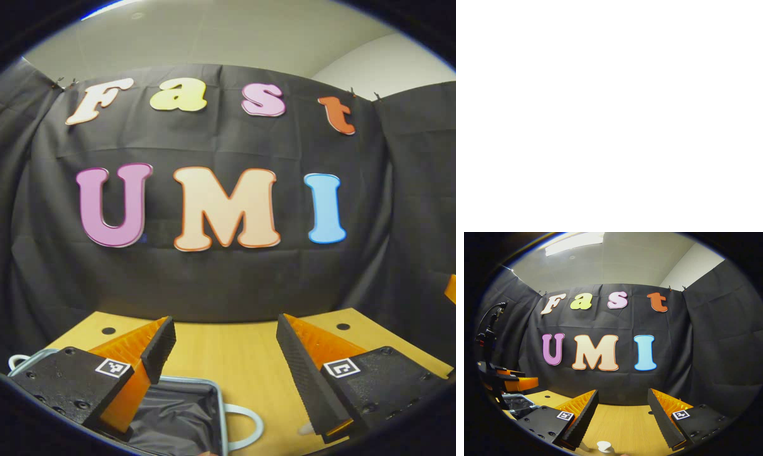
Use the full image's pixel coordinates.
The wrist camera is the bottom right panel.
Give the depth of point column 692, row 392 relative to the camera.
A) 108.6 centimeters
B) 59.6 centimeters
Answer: B
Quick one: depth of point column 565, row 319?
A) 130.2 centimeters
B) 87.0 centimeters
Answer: B
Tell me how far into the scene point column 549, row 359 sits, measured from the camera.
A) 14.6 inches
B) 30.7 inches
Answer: B
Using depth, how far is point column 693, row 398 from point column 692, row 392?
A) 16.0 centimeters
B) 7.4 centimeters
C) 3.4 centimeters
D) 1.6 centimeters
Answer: B
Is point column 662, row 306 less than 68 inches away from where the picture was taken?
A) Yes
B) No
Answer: A
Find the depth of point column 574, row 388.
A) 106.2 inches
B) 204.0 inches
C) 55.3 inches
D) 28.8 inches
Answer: D
